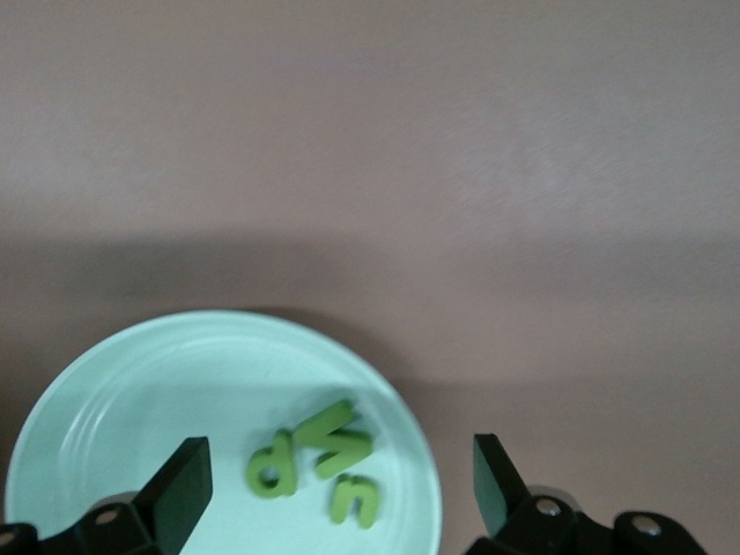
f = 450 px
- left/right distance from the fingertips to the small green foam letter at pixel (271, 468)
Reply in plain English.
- In the left-right direction, the small green foam letter at pixel (271, 468) is displaced from the claw by 0.039 meters to the left.
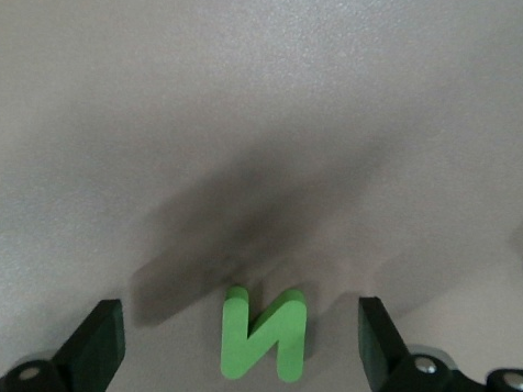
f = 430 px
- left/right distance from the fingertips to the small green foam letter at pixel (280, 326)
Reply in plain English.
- In the left-right direction, the small green foam letter at pixel (280, 326) is displaced from the claw by 0.015 meters to the right.
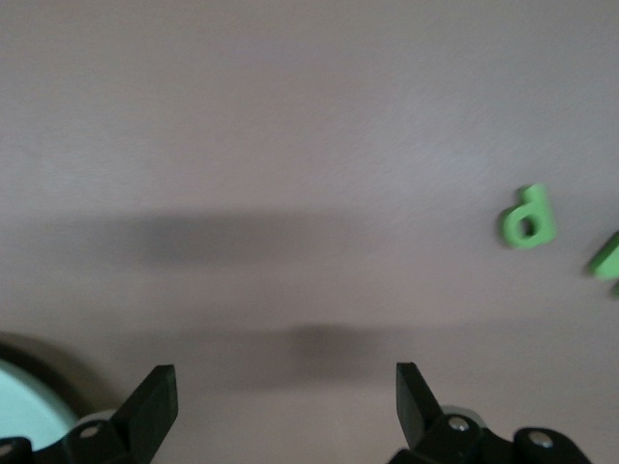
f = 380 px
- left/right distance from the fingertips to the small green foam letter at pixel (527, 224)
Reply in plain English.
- In the left-right direction, the small green foam letter at pixel (527, 224) is displaced from the claw by 0.132 meters to the right.
